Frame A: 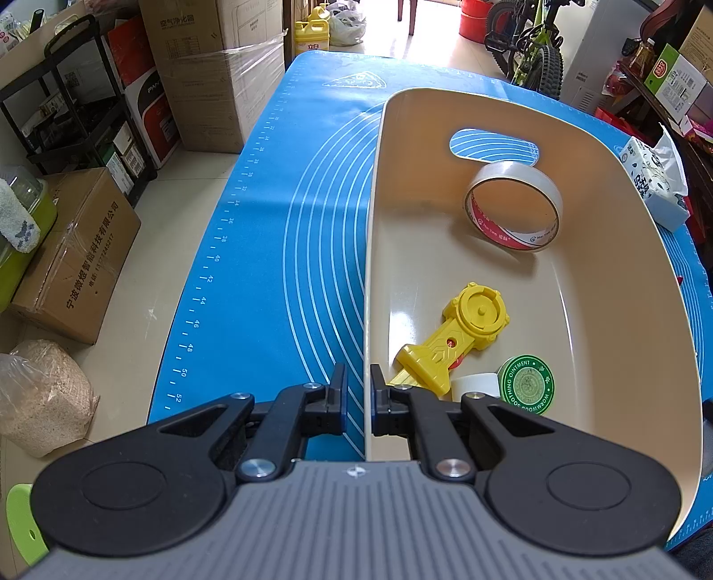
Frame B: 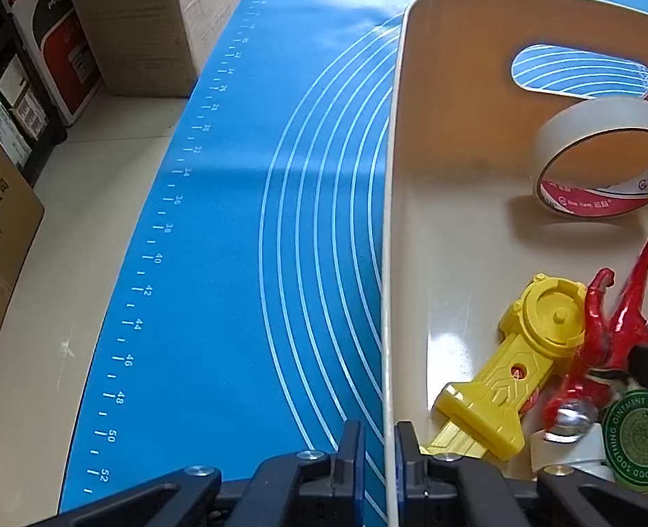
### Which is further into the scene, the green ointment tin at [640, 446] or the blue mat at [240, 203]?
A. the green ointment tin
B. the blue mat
B

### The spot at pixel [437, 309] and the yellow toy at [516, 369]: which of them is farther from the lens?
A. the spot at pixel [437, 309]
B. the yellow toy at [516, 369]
A

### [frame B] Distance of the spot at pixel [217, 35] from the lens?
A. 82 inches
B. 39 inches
B

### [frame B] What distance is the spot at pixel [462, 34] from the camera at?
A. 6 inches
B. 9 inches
B

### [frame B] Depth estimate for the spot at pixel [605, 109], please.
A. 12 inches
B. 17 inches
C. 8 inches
C

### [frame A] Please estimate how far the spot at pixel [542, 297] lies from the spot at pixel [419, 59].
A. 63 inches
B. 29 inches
A

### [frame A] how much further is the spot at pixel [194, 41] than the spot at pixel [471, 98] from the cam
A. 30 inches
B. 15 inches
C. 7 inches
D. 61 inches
B

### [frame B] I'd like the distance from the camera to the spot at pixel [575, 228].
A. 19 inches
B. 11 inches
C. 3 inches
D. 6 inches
B

